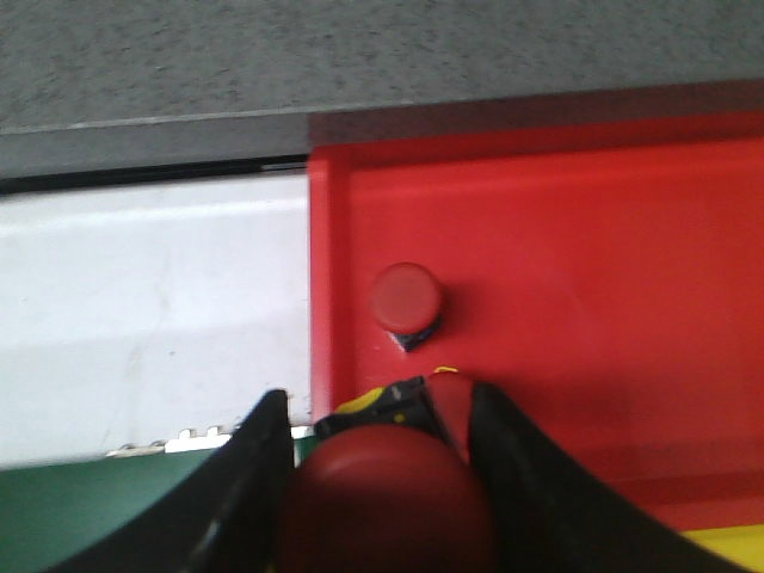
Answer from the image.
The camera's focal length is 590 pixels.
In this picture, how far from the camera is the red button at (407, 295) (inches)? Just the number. 11.9
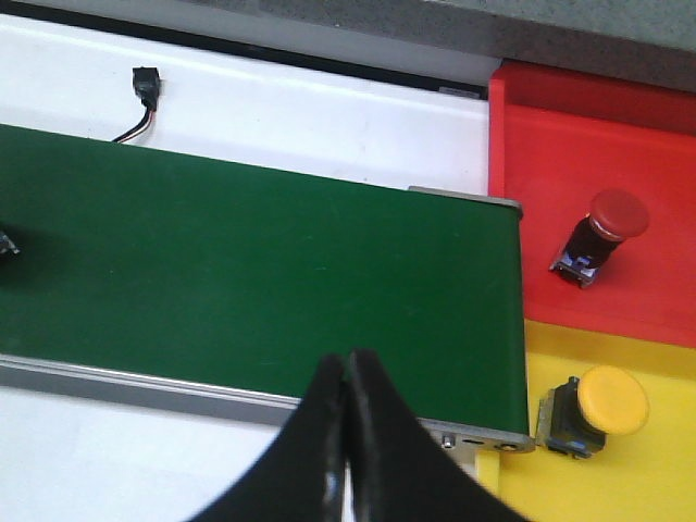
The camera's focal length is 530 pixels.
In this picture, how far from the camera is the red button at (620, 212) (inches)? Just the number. 14.2
